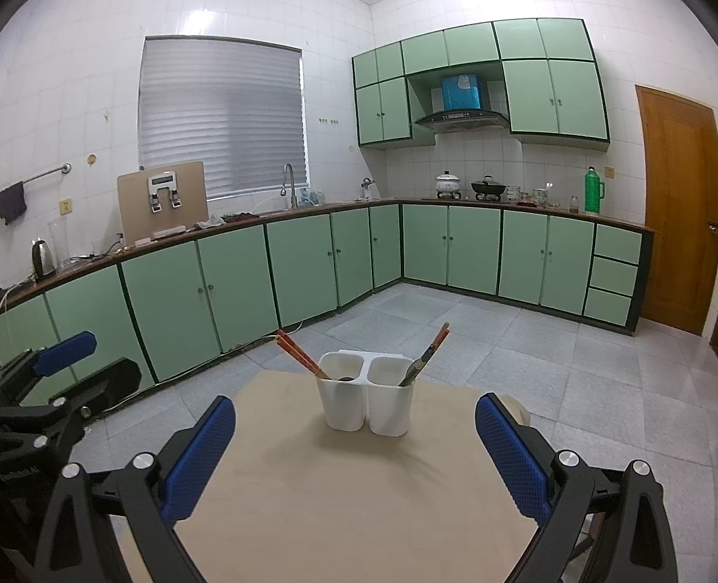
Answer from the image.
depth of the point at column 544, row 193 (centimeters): 183
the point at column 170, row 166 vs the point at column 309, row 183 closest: point at column 170, row 166
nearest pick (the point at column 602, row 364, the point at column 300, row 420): point at column 300, row 420
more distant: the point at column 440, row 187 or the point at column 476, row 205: point at column 440, row 187
